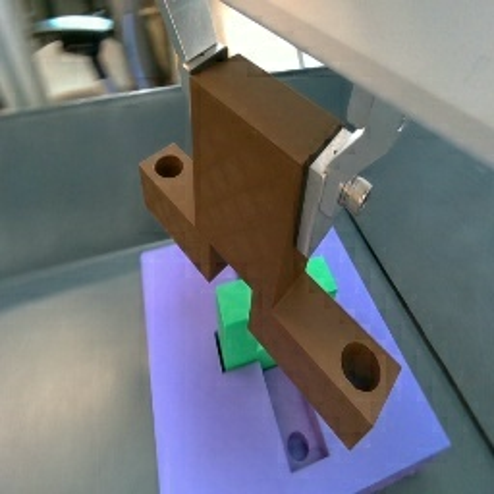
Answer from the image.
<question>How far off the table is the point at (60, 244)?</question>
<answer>It's 2.5 centimetres up.</answer>
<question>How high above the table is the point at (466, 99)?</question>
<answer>Its height is 28.2 centimetres.</answer>
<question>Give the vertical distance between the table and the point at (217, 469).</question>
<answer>It's 5.4 centimetres up.</answer>
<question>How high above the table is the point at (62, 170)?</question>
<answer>It's 9.3 centimetres up.</answer>
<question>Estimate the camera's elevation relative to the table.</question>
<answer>It's 30.9 centimetres up.</answer>
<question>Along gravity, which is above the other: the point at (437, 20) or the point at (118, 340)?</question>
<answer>It's the point at (437, 20).</answer>
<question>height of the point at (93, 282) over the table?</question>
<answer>It's 0.0 centimetres up.</answer>
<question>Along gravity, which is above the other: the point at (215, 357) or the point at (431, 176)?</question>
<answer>It's the point at (431, 176).</answer>
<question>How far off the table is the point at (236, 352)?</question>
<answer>Its height is 7.3 centimetres.</answer>
